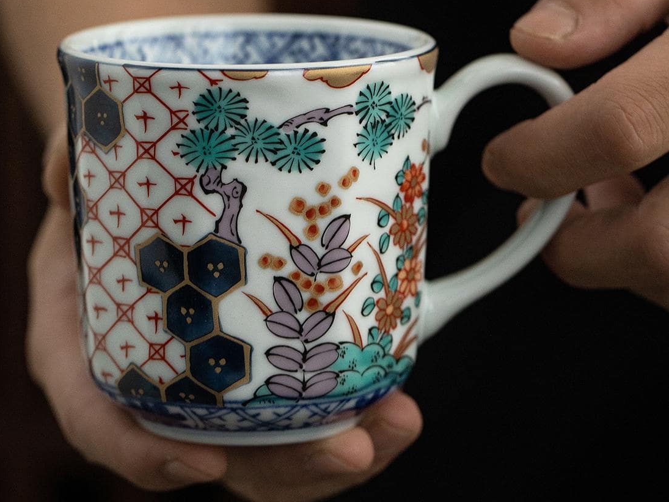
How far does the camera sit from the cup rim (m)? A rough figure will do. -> 0.36 meters
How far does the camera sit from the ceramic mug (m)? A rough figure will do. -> 0.30 meters
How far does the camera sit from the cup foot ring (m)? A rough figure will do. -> 0.33 meters
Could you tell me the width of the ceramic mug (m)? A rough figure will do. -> 0.09 meters
